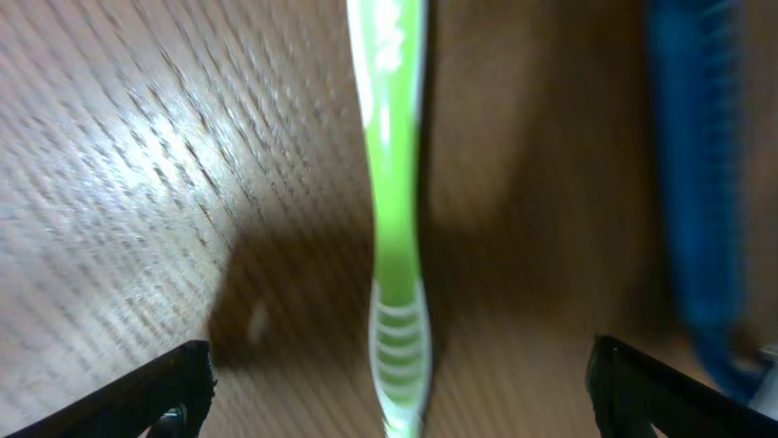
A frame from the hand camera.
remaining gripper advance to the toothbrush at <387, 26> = 1.1 centimeters
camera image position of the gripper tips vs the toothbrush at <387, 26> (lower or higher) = lower
